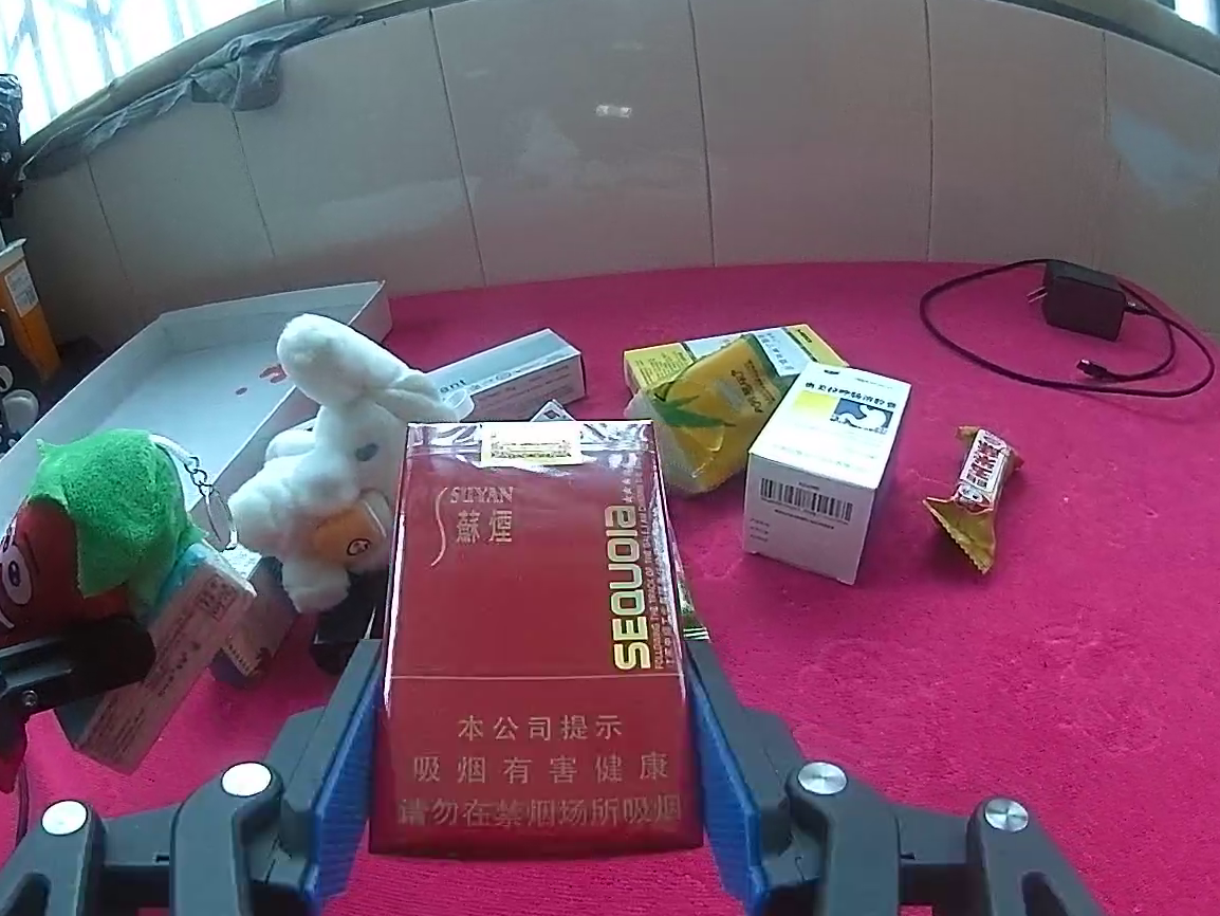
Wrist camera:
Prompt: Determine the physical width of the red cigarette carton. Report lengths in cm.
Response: 5 cm

